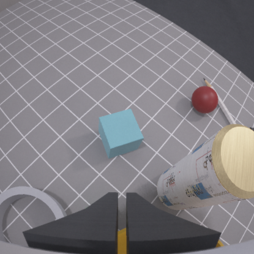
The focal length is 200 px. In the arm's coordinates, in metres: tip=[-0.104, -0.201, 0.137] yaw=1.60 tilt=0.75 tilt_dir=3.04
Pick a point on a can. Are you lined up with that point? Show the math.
Can: pixel (218, 171)
Going straight down, the gripper lands at: (111, 207)
Gap right in the image ≈ 0.056 m
Gap up in the image ≈ 0.014 m
Image right, in the arm's axes = (cos(yaw), sin(yaw)) = (cos(1.60), sin(1.60)) = (-0.029, 1.000)
Image up, in the arm's axes = (-sin(yaw), cos(yaw)) = (-1.000, -0.029)
Move = gap right × image right + gap up × image up = 0.056 × (-0.029, 1.000) + 0.014 × (-1.000, -0.029) = (-0.016, 0.056) m
New position = tip + move = (-0.104, -0.201) + (-0.016, 0.056) = (-0.120, -0.145) m
Distance to move = √((-0.016)² + 0.056²) = 0.058 m
Lined up (within 0.02 m)? 0.058 ≥ 0.02, so no
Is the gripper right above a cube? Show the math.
Cube: pixel (120, 132)
Going straight down, the gripper lands at: (111, 207)
Gap right in the image ≈ 0.007 m
Gap up in the image ≈ 0.077 m
Image right, in the arm's axes = (cos(yaw), sin(yaw)) = (cos(1.60), sin(1.60)) = (-0.029, 1.000)
Image up, in the arm's axes = (-sin(yaw), cos(yaw)) = (-1.000, -0.029)
Move = gap right × image right + gap up × image up = 0.007 × (-0.029, 1.000) + 0.077 × (-1.000, -0.029) = (-0.077, 0.005) m
New position = tip + move = (-0.104, -0.201) + (-0.077, 0.005) = (-0.181, -0.196) m
Distance to move = √((-0.077)² + 0.005²) = 0.077 m
Lined up (within 0.02 m)? 0.077 ≥ 0.02, so no
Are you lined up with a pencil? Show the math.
Pencil: pixel (222, 106)
Going straight down, the gripper lands at: (111, 207)
Gap right in the image ≈ 0.170 m
Gap up in the image ≈ 0.142 m
Image right, in the arm's axes = (cos(yaw), sin(yaw)) = (cos(1.60), sin(1.60)) = (-0.029, 1.000)
Image up, in the arm's axes = (-sin(yaw), cos(yaw)) = (-1.000, -0.029)
Move = gap right × image right + gap up × image up = 0.170 × (-0.029, 1.000) + 0.142 × (-1.000, -0.029) = (-0.147, 0.166) m
New position = tip + move = (-0.104, -0.201) + (-0.147, 0.166) = (-0.251, -0.035) m
Distance to move = √((-0.147)² + 0.166²) = 0.222 m
Lined up (within 0.02 m)? 0.222 ≥ 0.02, so no
